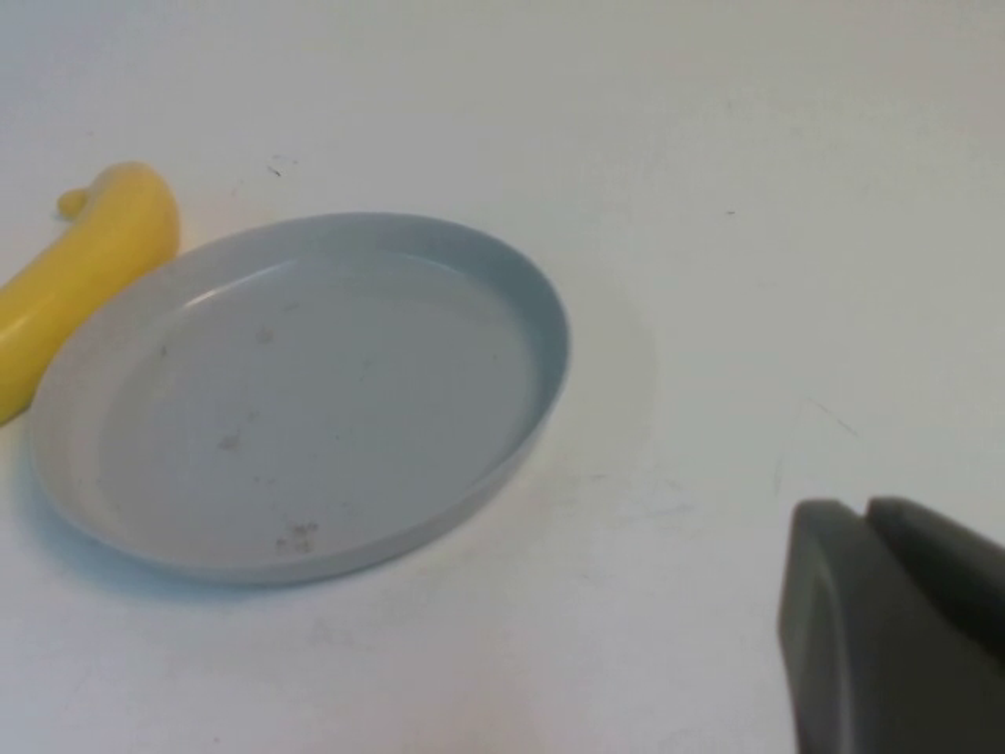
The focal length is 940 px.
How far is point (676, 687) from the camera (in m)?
0.25
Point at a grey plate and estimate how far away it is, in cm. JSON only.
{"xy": [313, 407], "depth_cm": 33.7}
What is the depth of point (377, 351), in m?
0.36
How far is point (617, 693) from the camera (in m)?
0.25
